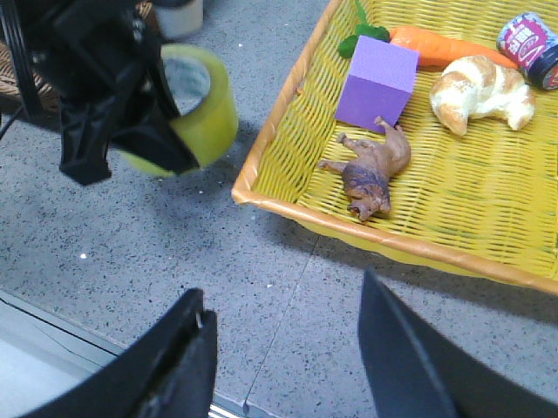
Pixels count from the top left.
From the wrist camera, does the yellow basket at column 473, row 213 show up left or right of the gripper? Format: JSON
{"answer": "right"}

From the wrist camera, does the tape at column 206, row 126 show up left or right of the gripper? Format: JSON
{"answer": "left"}

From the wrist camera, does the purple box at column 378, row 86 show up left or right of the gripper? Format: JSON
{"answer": "right"}

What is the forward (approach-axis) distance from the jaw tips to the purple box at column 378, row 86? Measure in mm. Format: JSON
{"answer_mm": 302}

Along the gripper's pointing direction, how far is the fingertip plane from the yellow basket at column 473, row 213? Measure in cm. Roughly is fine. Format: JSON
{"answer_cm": 25}

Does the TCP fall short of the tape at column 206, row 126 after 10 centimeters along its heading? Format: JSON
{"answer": true}

